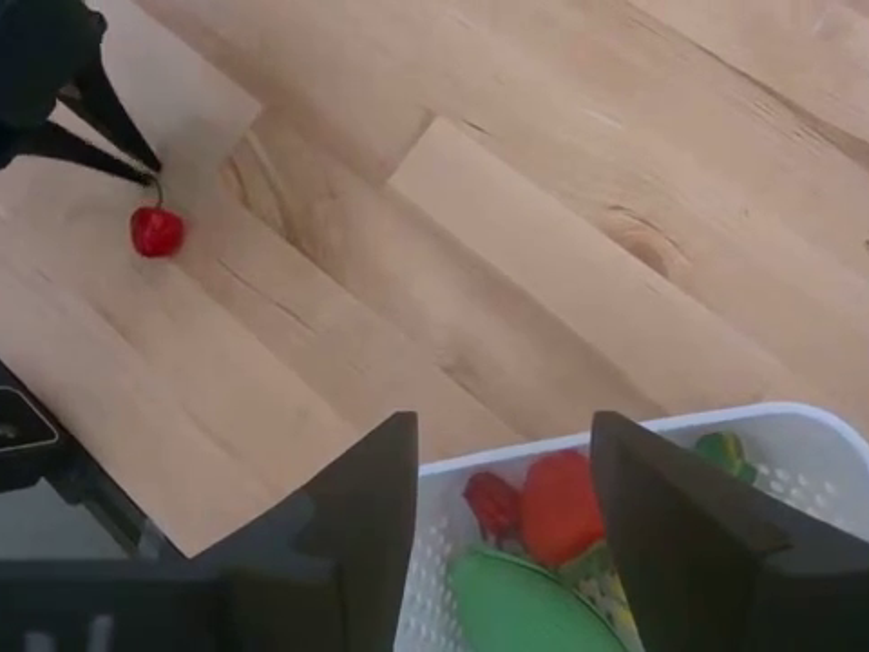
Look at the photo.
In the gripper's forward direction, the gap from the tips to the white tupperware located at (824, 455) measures 2 in.
